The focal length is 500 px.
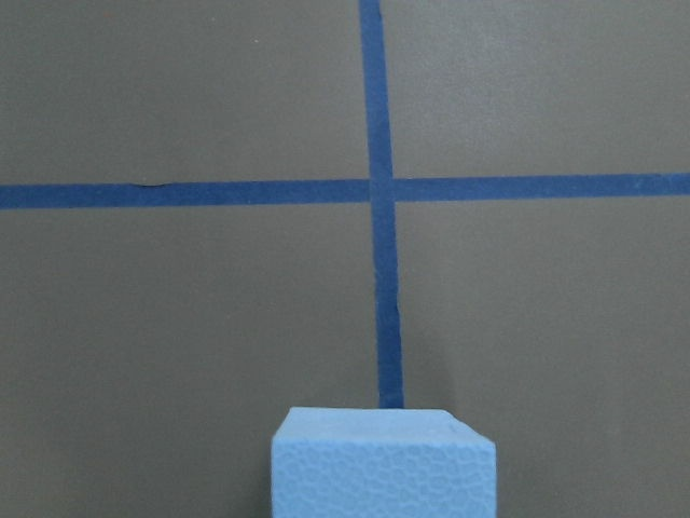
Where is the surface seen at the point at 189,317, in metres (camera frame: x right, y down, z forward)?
(-0.061, 0.024, 0.195)

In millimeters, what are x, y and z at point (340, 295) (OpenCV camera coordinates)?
(-2, 15, 198)

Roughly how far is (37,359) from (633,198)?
0.248 m

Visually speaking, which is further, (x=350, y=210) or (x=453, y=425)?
(x=350, y=210)

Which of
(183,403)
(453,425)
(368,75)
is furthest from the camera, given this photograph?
(368,75)

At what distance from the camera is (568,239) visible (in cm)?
20.5

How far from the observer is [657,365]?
0.198 meters

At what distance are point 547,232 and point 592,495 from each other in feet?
0.339

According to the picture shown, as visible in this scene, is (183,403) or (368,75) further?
(368,75)

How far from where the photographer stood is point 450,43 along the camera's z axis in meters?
0.215

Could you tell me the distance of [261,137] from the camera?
0.206m

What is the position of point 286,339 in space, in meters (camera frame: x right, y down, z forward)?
(-0.023, 0.032, 0.195)

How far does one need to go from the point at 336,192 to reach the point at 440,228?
4.5cm

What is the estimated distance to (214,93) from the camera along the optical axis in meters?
0.208

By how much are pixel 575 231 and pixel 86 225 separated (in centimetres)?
19.8

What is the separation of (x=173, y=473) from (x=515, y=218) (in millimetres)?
167

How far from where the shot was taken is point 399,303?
0.199 m

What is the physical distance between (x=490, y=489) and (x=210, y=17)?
0.676ft

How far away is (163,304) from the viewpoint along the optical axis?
0.195 meters

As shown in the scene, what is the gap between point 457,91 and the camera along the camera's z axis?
21.2cm

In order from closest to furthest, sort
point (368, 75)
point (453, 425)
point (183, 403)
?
point (453, 425) → point (183, 403) → point (368, 75)

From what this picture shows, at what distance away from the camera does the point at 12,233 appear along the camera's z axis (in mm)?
197

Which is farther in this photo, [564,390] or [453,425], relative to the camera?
[564,390]
